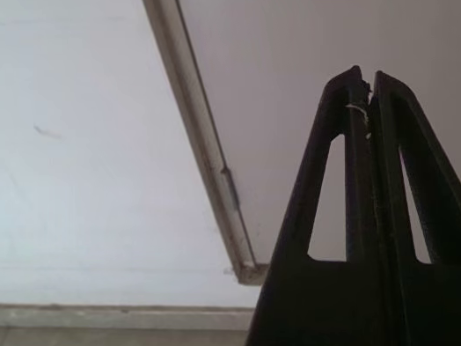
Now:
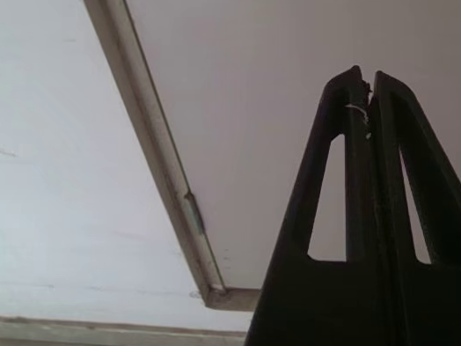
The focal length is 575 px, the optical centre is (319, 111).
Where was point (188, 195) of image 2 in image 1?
[224, 170]
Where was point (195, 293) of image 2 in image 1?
[229, 270]
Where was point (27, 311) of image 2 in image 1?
[62, 297]
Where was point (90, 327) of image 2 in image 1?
[123, 310]
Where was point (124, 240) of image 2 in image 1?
[161, 219]
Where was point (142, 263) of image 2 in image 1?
[177, 241]
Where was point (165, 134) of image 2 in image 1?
[204, 109]
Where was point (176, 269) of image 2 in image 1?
[211, 246]
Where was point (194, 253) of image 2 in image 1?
[228, 229]
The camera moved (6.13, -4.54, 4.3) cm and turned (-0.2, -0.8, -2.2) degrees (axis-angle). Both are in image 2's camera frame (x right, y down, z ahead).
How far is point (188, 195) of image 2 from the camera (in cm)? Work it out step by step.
Match in image 1: (224, 170)
Lens distortion: small
Without the rotation = (224, 170) rotated by (0.2, 0.8, 2.2) degrees = (230, 164)
Disparity in x = 230 − 188 = 42 px
Pixels from centre = 230 − 319 = -89 px
Depth = (focal length × move right − pixels from centre × move ahead) ÷ disparity = (575 × 6.13 − (-89) × 4.3) ÷ 42 = (3524.75 − (-382.7)) ÷ 42 = 3907.45 ÷ 42 = 93.0 cm
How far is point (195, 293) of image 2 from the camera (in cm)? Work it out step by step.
Match in image 1: (229, 270)
Lens distortion: small
Without the rotation = (229, 270) rotated by (0.2, 0.8, 2.2) degrees = (231, 264)
Disparity in x = 231 − 195 = 36 px
Pixels from centre = 231 − 319 = -88 px
Depth = (focal length × move right − pixels from centre × move ahead) ÷ disparity = (575 × 6.13 − (-88) × 4.3) ÷ 36 = (3524.75 − (-378.4)) ÷ 36 = 3903.15 ÷ 36 = 108.4 cm
